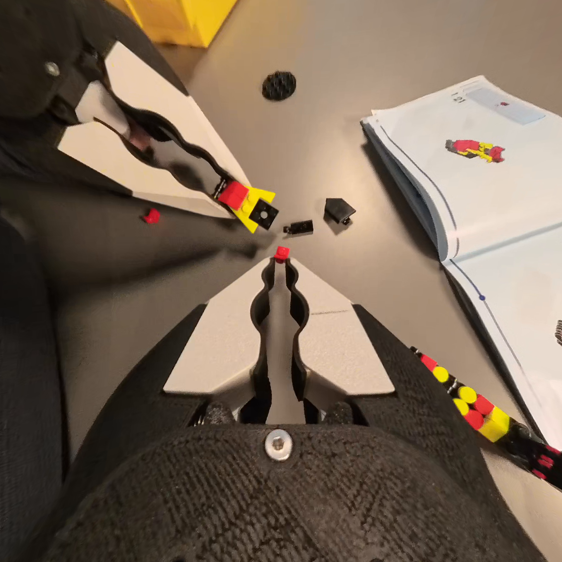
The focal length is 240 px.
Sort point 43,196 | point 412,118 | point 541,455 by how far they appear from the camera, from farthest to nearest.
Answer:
point 43,196 > point 412,118 > point 541,455

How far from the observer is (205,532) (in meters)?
0.039

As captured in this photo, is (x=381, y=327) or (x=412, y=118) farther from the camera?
(x=412, y=118)

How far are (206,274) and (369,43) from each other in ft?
0.856

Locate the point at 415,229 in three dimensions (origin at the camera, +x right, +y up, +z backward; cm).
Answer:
(9.4, 3.6, -16.5)

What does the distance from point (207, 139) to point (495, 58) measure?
0.247 metres

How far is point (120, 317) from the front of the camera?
0.179 metres

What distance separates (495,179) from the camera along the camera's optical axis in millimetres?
142

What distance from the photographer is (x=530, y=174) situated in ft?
0.460

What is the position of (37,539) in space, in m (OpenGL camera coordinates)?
(-0.043, -0.045, -0.041)

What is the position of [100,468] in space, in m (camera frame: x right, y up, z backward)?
(-0.038, -0.040, -0.050)

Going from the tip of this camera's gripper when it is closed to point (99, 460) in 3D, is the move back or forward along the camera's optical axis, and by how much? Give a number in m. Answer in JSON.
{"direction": "back", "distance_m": 0.102}

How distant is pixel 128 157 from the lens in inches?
5.46

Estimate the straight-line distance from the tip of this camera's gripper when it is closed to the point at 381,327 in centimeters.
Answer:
8.3

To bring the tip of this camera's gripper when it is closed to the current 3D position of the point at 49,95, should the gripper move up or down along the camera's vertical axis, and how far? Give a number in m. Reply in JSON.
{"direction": "up", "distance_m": 0.083}

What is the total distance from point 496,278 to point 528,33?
0.224 m

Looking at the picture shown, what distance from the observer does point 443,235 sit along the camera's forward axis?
144mm

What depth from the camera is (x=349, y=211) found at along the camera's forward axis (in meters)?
0.167

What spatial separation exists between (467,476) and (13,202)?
370 mm

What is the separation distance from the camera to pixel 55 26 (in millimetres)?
117

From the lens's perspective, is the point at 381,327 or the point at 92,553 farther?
the point at 381,327

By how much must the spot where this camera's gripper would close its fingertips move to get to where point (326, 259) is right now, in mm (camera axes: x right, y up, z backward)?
(33, 2, -15)

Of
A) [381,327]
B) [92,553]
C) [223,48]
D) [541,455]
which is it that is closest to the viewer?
[92,553]

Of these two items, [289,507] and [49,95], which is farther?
[49,95]

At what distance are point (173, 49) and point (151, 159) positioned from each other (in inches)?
5.76

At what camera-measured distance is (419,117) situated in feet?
0.585

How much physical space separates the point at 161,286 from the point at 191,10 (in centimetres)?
25.9
